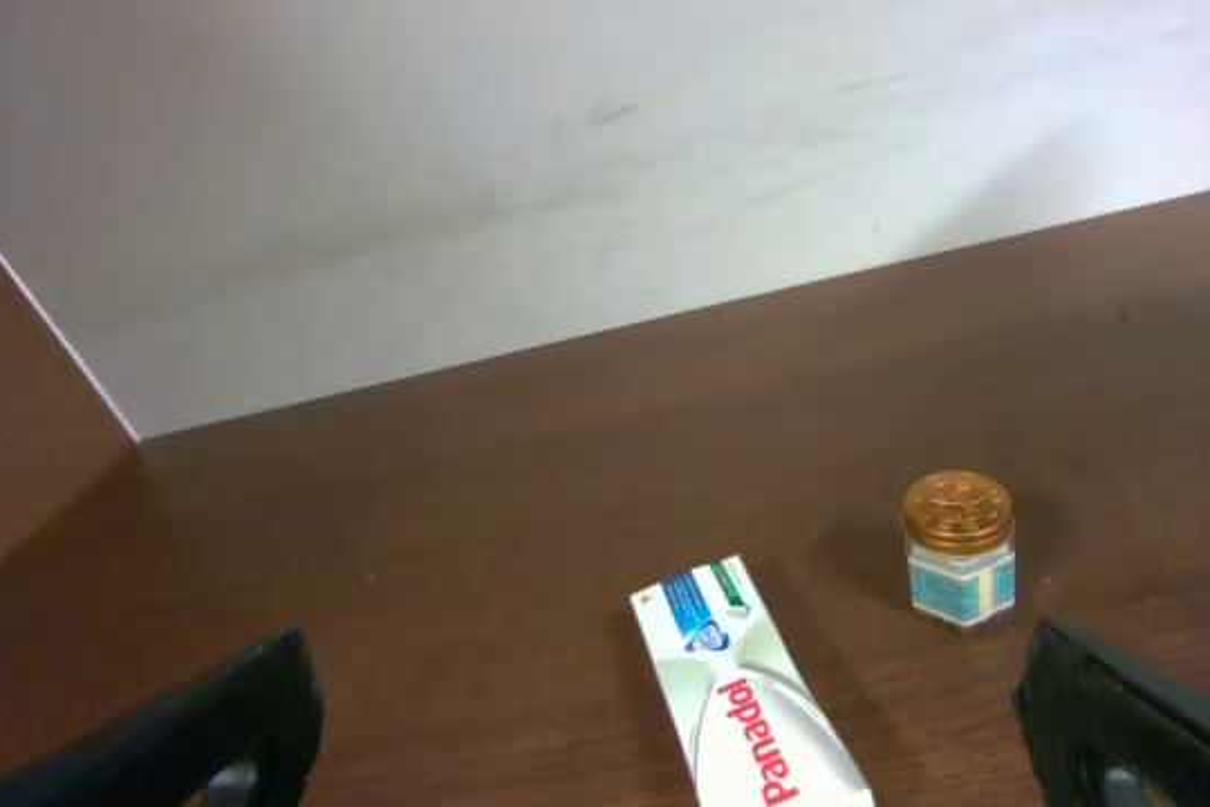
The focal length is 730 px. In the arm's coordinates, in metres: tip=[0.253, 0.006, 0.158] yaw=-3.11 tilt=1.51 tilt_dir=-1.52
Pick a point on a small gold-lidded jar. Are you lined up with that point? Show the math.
Small gold-lidded jar: pixel (955, 503)
Where the gripper would land if lowered straight down: below the picture
Offset right in the picture ≈ 0.082 m
Offset up in the picture ≈ 0.156 m
Picture right, in the arm's axes = (cos(yaw), sin(yaw)) = (cos(-3.11), sin(-3.11)) = (-1.000, -0.032)
Picture up, in the arm's axes = (-sin(yaw), cos(yaw)) = (0.032, -1.000)
Move = offset right × picture right + offset up × picture up = 0.082 × (-1.000, -0.032) + 0.156 × (0.032, -1.000) = (-0.077, -0.159) m
Goal = tip + move = (0.253, 0.006) + (-0.077, -0.159) = (0.176, -0.153) m
Distance to move = √((-0.077)² + (-0.159)²) = 0.177 m
Lined up (within 0.02 m)? 0.177 ≥ 0.02, so no
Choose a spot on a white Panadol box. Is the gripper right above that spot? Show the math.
White Panadol box: pixel (767, 754)
Where the gripper would land if lowered straight down: below the picture
Offset right in the picture ≈ -0.002 m
Offset up in the picture ≈ 0.081 m
Picture right, in the arm's axes = (cos(yaw), sin(yaw)) = (cos(-3.11), sin(-3.11)) = (-1.000, -0.032)
Picture up, in the arm's axes = (-sin(yaw), cos(yaw)) = (0.032, -1.000)
Move = offset right × picture right + offset up × picture up = -0.002 × (-1.000, -0.032) + 0.081 × (0.032, -1.000) = (0.005, -0.081) m
Goal = tip + move = (0.253, 0.006) + (0.005, -0.081) = (0.258, -0.075) m
Distance to move = √(0.005² + (-0.081)²) = 0.081 m
Lined up (within 0.02 m)? 0.081 ≥ 0.02, so no
